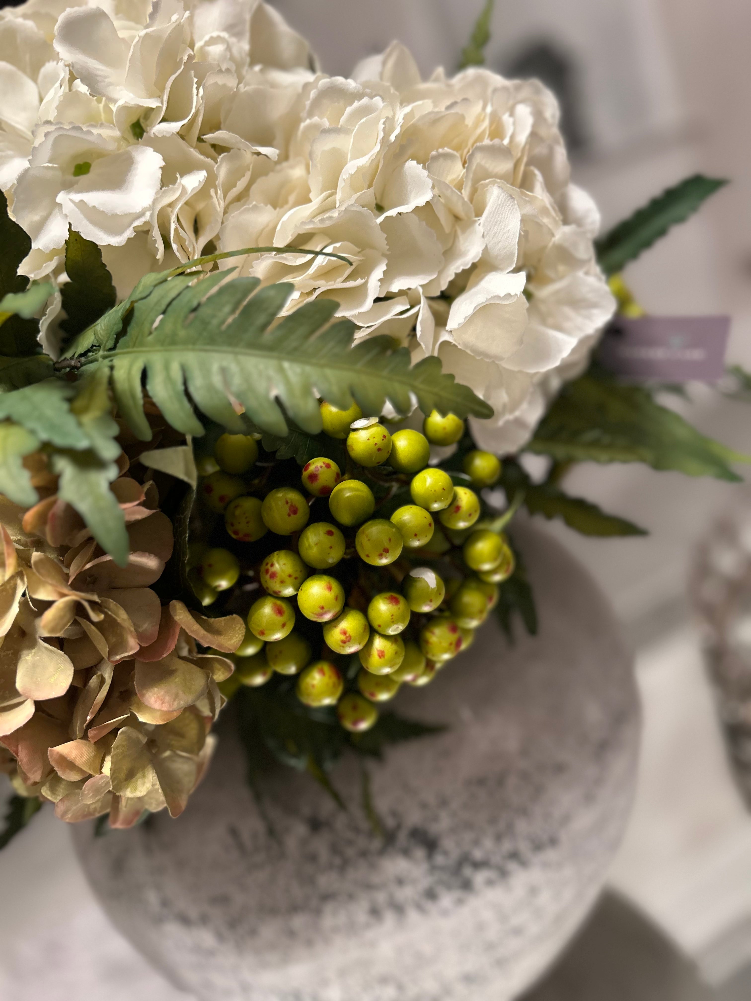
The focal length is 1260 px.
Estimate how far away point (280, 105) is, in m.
0.43
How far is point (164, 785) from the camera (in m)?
0.40
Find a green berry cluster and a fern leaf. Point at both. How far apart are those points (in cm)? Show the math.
Green berry cluster: pixel (348, 558), depth ≈ 42.7 cm
Fern leaf: pixel (261, 362), depth ≈ 36.1 cm
Offset in the image plane ≈ 6.4 cm
Depth offset = 42.7 - 36.1 = 6.6 cm
Distance = √(offset in the image plane² + depth offset²) = √(6.4² + 6.6²) = 9.2 cm
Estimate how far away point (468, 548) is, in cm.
44.1
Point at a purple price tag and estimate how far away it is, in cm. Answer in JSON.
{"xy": [666, 347], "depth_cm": 54.1}
